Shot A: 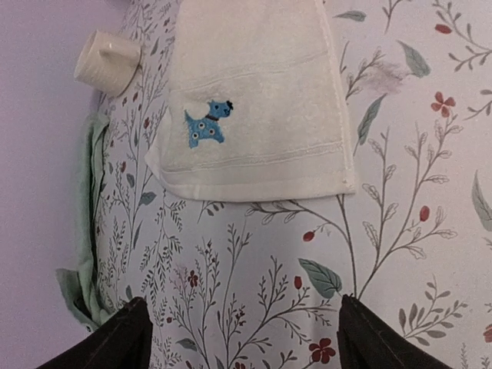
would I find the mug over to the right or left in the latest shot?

Left.

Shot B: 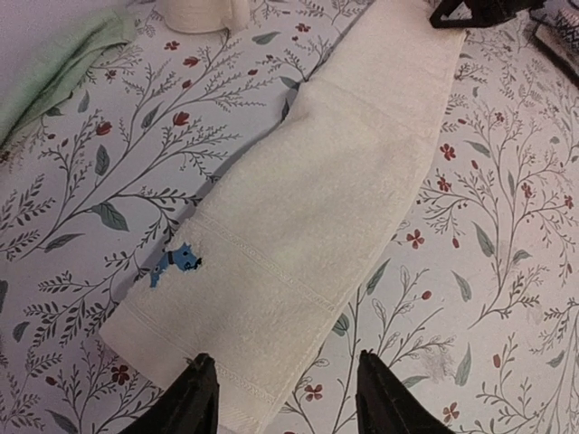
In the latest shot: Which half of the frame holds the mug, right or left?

Left.

